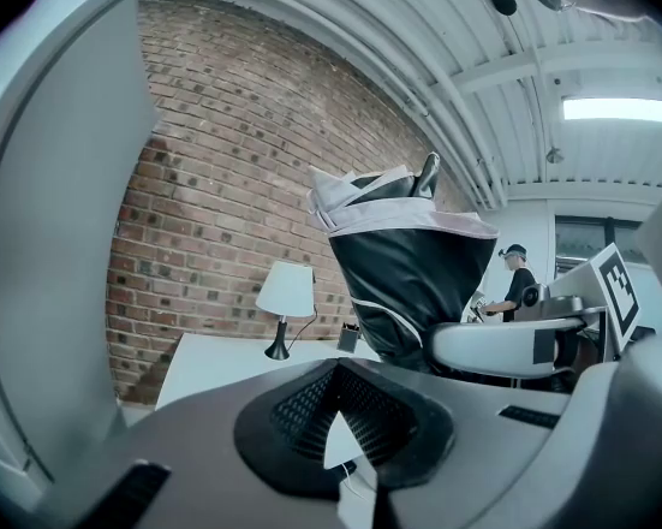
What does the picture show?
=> A wide-angle view past a gripper shows a black and pale fabric-like item, a table with a lamp by a brick wall, and a person in a cap in the background.
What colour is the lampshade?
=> White
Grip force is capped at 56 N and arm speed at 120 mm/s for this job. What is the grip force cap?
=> The grip force cap is 56 N.
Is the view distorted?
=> Yes, strong wide-angle distortion
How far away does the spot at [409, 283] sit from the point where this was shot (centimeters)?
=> Approximately 9.2 centimetres
